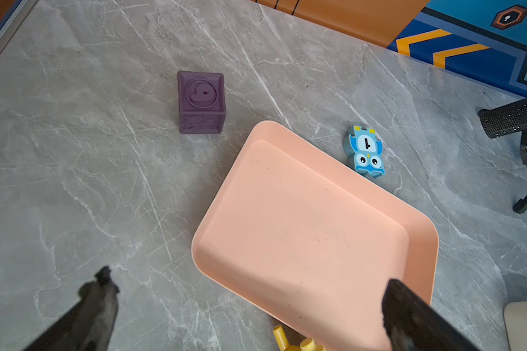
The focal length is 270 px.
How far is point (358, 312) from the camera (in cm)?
32.4
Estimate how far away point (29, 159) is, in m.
0.303
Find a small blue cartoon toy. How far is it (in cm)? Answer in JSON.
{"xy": [363, 145], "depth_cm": 39.5}
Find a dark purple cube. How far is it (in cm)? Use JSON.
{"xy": [202, 99], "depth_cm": 32.3}
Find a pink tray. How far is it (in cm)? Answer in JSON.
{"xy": [306, 238], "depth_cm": 34.2}
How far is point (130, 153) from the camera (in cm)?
33.1
